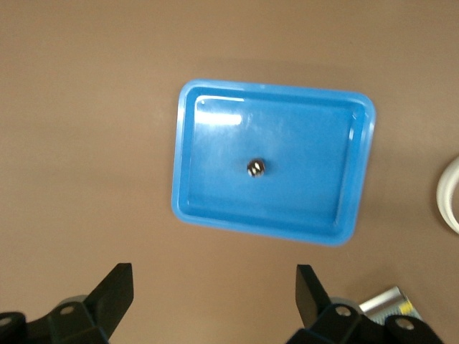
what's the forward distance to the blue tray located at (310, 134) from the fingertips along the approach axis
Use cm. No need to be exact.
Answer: About 34 centimeters.
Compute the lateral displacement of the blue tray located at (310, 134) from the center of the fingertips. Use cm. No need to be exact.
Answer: Right 15 centimeters.
